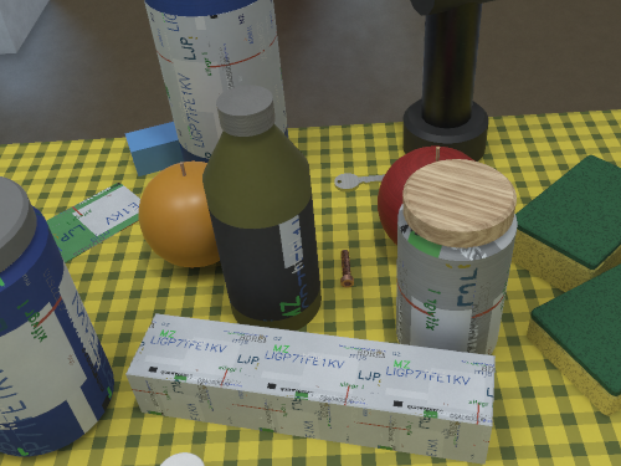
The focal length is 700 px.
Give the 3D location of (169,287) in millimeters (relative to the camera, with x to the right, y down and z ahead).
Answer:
(-99, 39, 498)

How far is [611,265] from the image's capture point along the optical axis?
1.506ft

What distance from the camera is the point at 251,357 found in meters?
0.397

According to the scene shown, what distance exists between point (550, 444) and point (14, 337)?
0.944 ft

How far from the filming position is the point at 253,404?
15.31 inches

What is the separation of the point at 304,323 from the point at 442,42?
0.741 feet

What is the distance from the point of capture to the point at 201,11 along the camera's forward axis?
457 mm

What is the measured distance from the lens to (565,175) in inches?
19.62

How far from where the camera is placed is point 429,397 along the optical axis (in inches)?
14.52

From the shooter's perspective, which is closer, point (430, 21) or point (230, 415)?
point (230, 415)

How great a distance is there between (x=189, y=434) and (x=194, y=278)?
12.6 cm

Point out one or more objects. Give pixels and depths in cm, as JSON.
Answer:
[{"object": "key", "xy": [354, 182], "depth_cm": 56.5}, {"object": "card", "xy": [93, 220], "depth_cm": 55.6}, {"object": "jar", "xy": [453, 256], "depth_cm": 35.8}]

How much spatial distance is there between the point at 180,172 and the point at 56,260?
5.47 inches

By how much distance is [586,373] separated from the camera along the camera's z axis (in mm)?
397

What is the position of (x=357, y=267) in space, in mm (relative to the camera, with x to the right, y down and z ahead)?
(33, 25, 499)

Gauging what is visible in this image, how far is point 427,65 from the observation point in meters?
0.530
